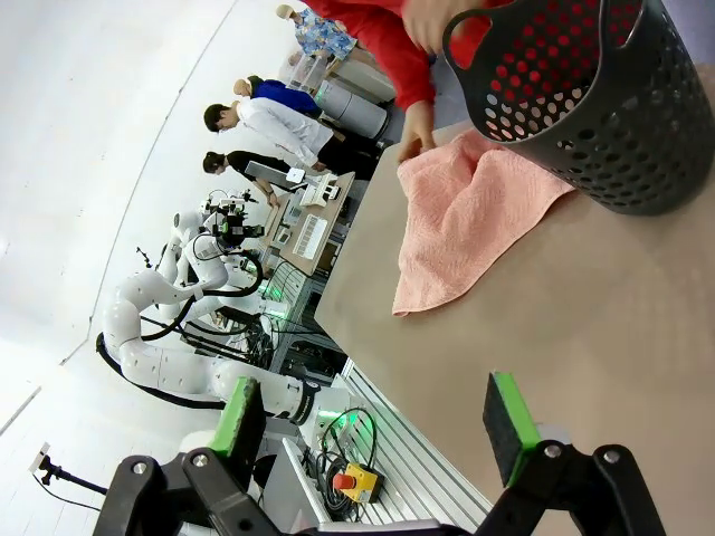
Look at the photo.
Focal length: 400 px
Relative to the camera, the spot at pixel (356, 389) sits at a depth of 44.9 inches.
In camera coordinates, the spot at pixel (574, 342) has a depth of 16.0 inches.
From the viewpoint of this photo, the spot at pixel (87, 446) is 98.9 inches away.
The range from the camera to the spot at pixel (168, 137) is 138.4 inches.
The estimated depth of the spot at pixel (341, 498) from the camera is 37.1 inches.
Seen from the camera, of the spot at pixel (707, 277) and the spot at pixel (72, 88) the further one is the spot at pixel (72, 88).
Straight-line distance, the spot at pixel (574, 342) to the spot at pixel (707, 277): 6.7 inches.
